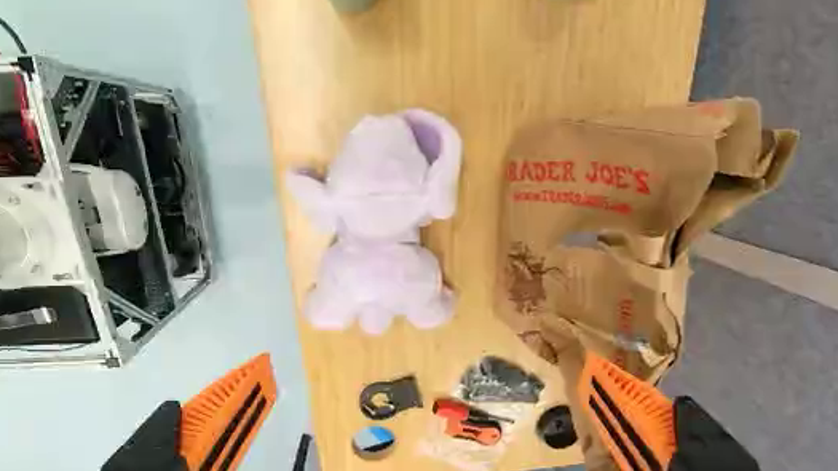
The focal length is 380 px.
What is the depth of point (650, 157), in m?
0.315
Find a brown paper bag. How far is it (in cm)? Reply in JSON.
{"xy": [610, 195], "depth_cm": 38.0}
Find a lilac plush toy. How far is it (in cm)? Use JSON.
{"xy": [393, 174], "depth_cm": 35.7}
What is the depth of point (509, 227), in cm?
52.0
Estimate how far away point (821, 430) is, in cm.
41.4
